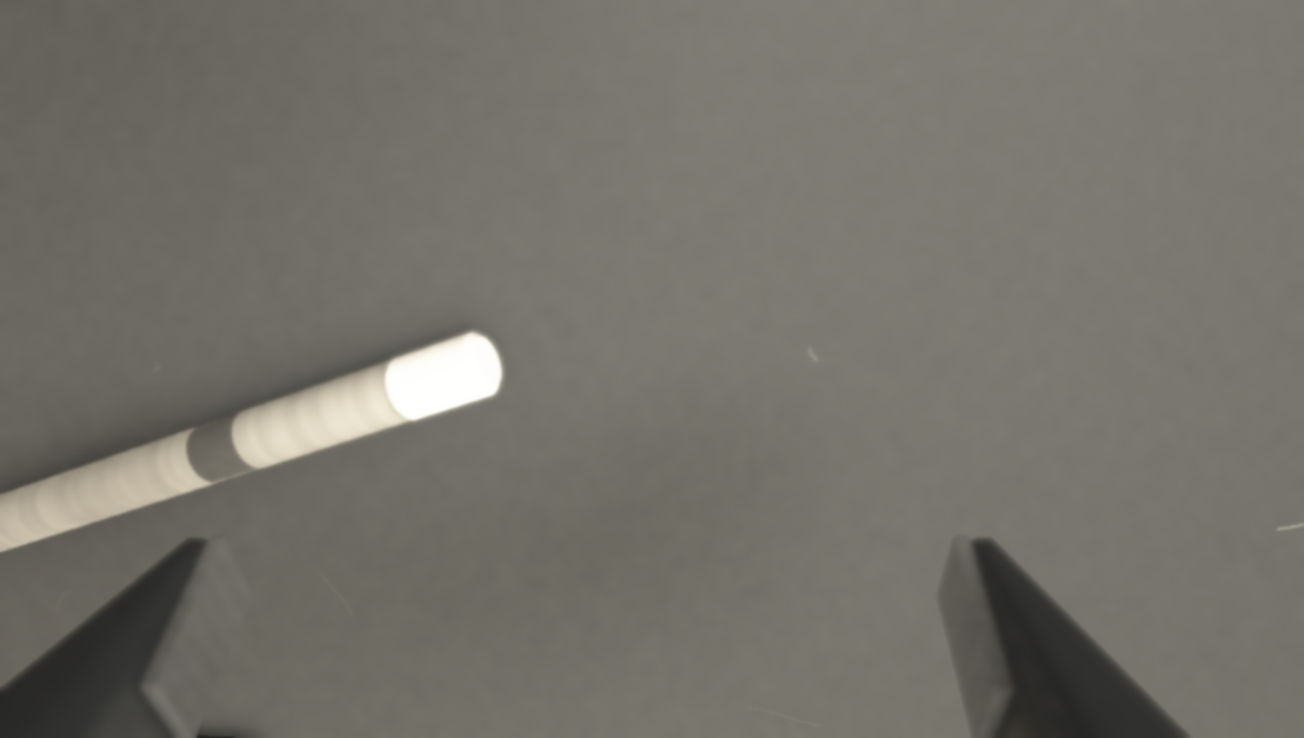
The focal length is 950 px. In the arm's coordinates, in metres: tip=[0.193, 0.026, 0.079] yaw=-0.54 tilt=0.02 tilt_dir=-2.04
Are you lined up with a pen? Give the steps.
Pen: at (254, 438)
Going straight down, the gripper lands at: (608, 310)
Offset right in the image ~ -0.054 m
Offset up in the image ~ -0.017 m
Image right, in the arm's axes = (cos(yaw), sin(yaw)) = (cos(-0.54), sin(-0.54)) = (0.858, -0.514)
Image up, in the arm's axes = (-sin(yaw), cos(yaw)) = (0.514, 0.858)
Move = offset right * image right + offset up * image up = -0.054 * (0.858, -0.514) + (-0.017) * (0.514, 0.858) = (-0.055, 0.013) m
New position = tip + move = (0.193, 0.026) + (-0.055, 0.013) = (0.138, 0.039) m
Length of the move = sqrt((-0.055)**2 + 0.013**2) = 0.057 m
Lined up (within 0.02 m)? 0.057 >= 0.02, so no
